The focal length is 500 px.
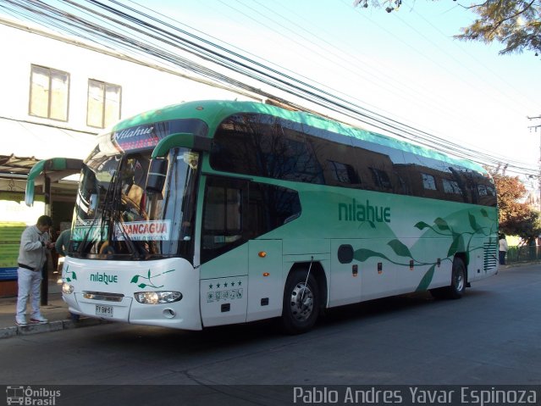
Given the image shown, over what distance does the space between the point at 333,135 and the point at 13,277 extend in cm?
825

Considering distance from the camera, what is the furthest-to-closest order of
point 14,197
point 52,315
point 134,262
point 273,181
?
point 14,197, point 52,315, point 273,181, point 134,262

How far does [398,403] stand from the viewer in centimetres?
521

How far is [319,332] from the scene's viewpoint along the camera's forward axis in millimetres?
8790

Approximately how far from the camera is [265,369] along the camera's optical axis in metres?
6.34

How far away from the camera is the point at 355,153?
10.1 meters

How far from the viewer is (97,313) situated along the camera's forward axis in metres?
6.96

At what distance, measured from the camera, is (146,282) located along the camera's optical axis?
6.55m

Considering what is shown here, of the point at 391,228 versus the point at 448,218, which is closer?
the point at 391,228

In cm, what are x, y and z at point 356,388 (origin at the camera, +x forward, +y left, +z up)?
(560, -96, -208)

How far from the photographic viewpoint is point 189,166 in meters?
6.79

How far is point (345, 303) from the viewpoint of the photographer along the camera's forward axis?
952 centimetres

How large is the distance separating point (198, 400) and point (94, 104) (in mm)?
11480

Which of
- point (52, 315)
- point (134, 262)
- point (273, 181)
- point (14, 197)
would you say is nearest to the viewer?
point (134, 262)

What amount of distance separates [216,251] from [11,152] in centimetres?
824

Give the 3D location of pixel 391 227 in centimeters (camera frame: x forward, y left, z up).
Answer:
(1089, -264, -54)

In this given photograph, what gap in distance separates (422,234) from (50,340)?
832 centimetres

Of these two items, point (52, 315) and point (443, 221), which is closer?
point (52, 315)

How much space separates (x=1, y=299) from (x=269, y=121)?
313 inches

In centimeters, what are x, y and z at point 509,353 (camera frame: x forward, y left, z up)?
(740, -354, -222)

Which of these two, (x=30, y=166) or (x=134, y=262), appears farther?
(x=30, y=166)

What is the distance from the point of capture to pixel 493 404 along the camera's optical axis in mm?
5272

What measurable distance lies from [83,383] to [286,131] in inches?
196
